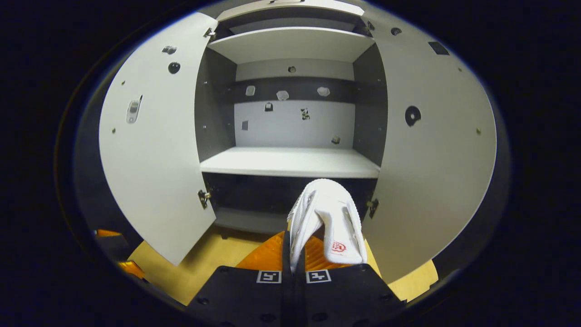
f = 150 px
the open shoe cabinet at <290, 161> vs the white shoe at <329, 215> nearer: the white shoe
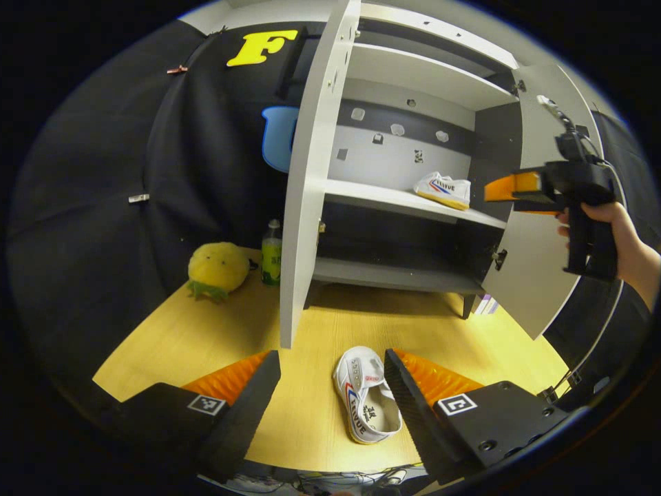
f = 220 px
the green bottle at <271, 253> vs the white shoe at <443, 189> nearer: the white shoe
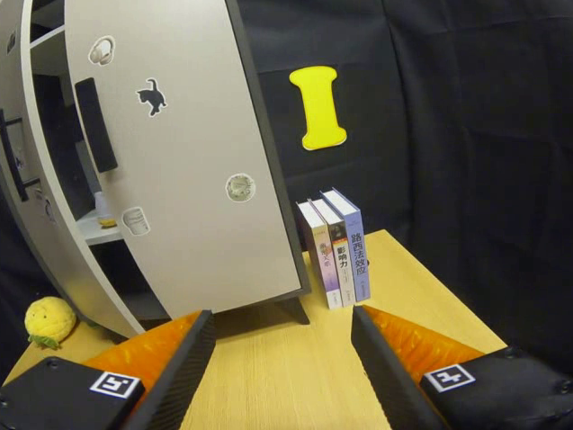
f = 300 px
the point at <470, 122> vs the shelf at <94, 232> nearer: the shelf at <94, 232>
